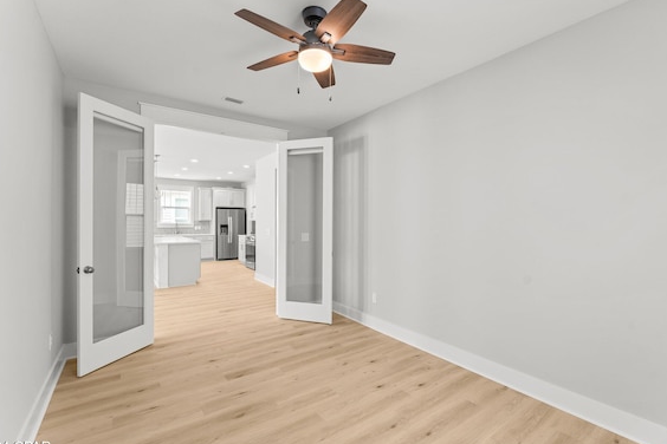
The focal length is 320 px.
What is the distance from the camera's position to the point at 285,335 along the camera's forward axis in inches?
145

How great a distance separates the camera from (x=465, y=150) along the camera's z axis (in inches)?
116

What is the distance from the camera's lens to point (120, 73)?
3.06 m

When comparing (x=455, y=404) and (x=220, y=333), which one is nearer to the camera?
(x=455, y=404)

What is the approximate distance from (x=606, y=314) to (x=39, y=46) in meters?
4.28

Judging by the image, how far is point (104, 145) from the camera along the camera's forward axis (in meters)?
3.09

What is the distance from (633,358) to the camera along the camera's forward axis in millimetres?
1940

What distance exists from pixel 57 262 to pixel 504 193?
3.96m

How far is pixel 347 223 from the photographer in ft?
14.6

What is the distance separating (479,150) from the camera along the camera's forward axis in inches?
111

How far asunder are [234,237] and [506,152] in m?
9.75

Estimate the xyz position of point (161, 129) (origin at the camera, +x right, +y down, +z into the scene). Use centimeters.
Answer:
(-261, -142, 491)

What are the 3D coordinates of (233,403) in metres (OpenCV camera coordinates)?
(-0.72, 1.32, 2.35)

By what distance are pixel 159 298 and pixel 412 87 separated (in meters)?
5.15

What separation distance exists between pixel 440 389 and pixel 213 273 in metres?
6.76

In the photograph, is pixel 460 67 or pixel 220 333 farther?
pixel 220 333

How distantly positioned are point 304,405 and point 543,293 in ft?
6.49

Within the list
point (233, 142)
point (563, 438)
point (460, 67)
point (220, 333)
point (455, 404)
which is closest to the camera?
point (563, 438)

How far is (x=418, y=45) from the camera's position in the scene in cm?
250

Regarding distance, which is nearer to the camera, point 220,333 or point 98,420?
point 98,420

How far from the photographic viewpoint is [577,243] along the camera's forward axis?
7.21 feet

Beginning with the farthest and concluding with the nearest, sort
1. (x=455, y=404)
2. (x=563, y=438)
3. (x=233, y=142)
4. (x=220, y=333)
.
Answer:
(x=233, y=142) → (x=220, y=333) → (x=455, y=404) → (x=563, y=438)

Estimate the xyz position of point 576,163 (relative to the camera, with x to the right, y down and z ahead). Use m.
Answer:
(1.74, -0.42, 2.19)
